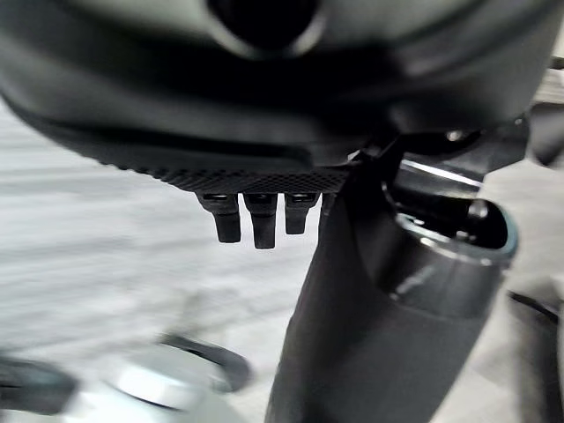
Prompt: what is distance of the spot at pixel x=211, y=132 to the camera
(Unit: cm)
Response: About 6.3 centimetres

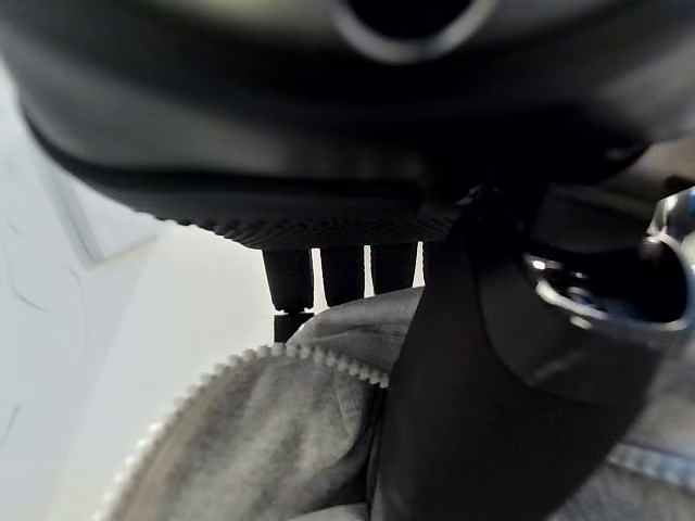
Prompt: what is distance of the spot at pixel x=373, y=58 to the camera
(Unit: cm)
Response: About 4.5 centimetres

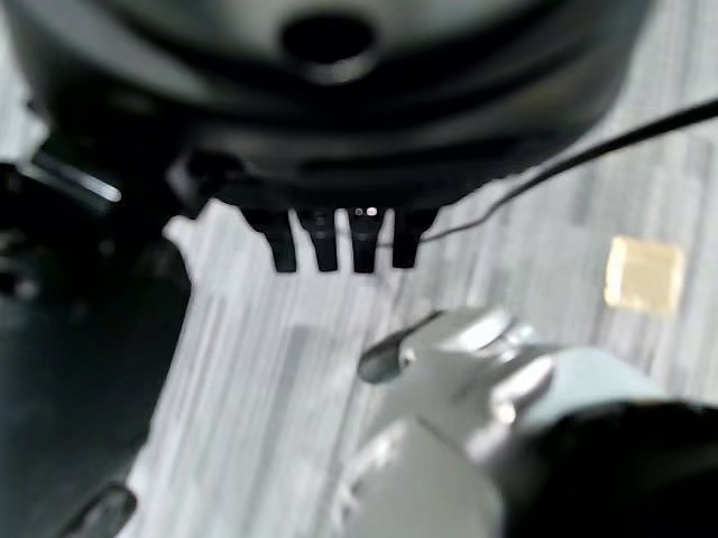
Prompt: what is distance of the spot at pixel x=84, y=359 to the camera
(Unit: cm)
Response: About 7.0 centimetres

